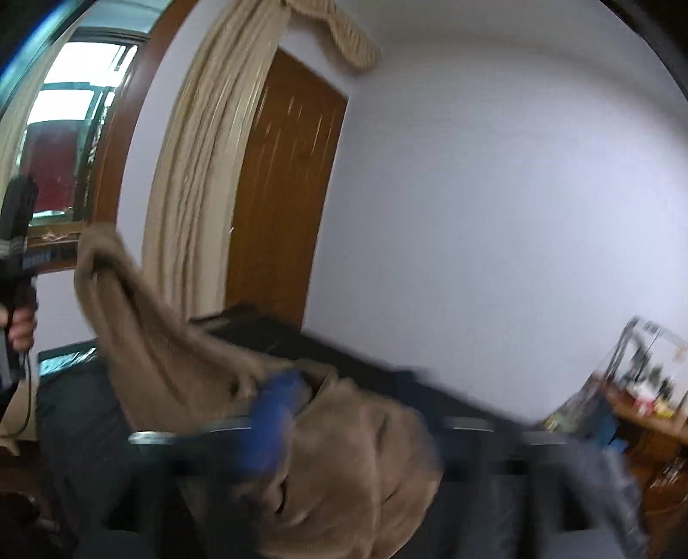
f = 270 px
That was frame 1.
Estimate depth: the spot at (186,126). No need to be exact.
73 centimetres
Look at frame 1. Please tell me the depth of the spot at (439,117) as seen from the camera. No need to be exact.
133 centimetres
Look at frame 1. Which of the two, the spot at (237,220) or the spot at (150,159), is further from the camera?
the spot at (237,220)
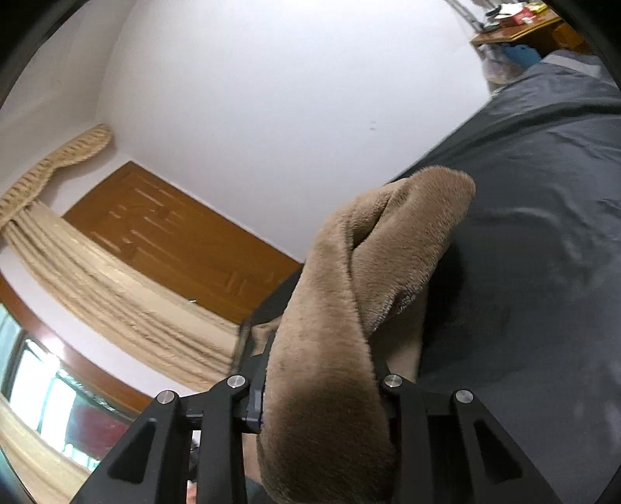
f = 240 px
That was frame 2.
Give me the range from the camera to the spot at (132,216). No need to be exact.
127 centimetres
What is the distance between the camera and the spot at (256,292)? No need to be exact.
169 centimetres
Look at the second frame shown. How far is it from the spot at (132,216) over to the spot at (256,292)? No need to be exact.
109 centimetres
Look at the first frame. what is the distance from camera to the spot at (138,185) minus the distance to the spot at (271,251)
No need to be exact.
-80 centimetres
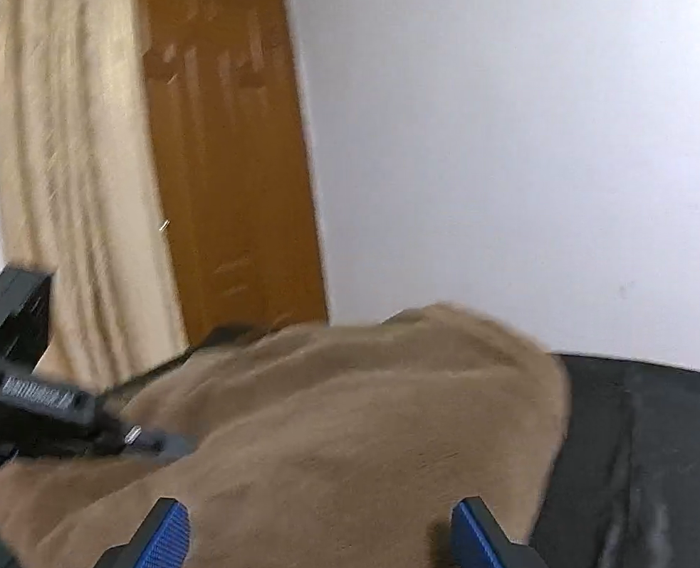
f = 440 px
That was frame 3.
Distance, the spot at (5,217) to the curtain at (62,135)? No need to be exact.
23 centimetres
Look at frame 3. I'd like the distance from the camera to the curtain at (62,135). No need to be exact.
81 centimetres
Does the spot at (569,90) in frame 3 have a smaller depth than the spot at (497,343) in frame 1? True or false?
true
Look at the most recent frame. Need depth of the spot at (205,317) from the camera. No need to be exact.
142 centimetres
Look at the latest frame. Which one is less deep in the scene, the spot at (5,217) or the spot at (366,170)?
the spot at (5,217)
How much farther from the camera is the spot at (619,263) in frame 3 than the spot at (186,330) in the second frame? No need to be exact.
22 centimetres
